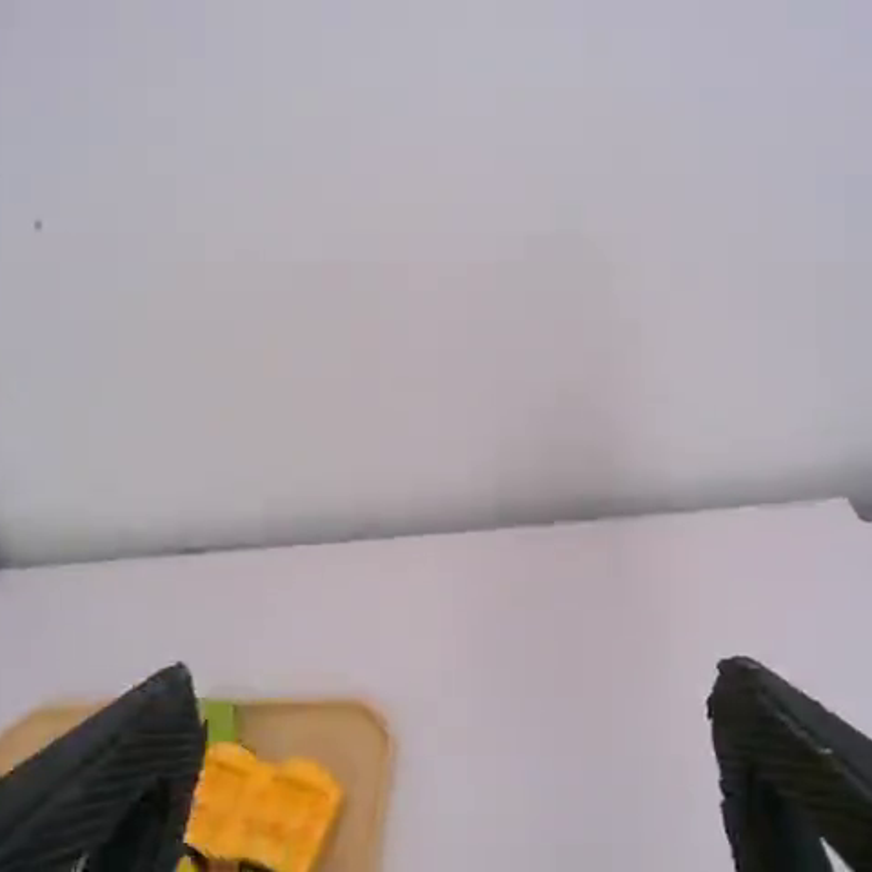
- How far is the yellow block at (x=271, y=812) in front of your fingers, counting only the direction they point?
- 17.8 cm
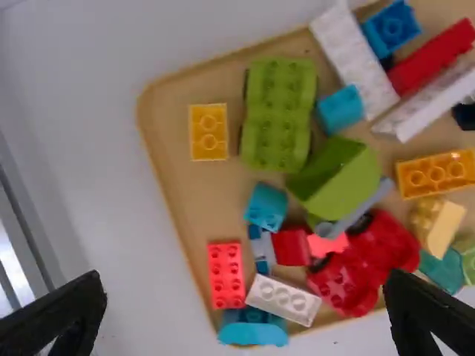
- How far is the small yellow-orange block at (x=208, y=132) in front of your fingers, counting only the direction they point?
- 17.0 cm
